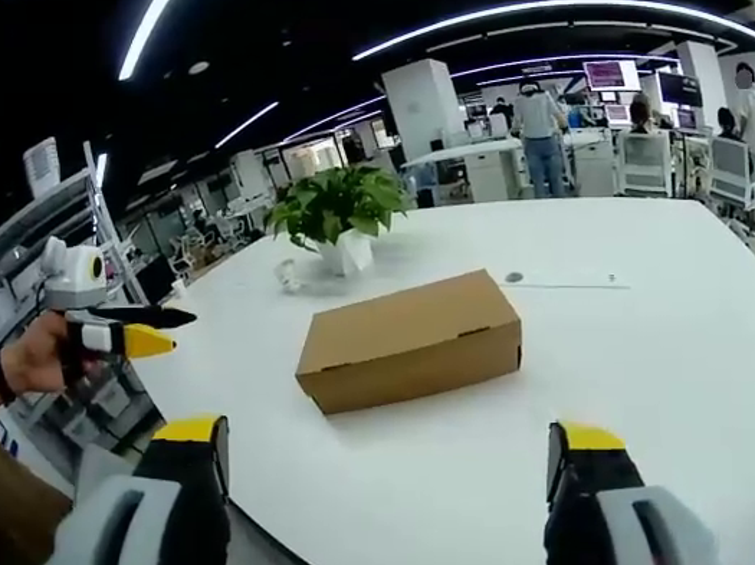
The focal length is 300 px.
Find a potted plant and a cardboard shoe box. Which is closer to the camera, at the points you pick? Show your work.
Potted plant: at (332, 210), depth ≈ 73.8 cm
Cardboard shoe box: at (447, 334), depth ≈ 35.9 cm
Comparison: 35.9 < 73.8
Answer: cardboard shoe box
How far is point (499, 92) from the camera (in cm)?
533.1
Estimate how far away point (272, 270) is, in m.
1.135
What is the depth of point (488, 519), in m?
0.216
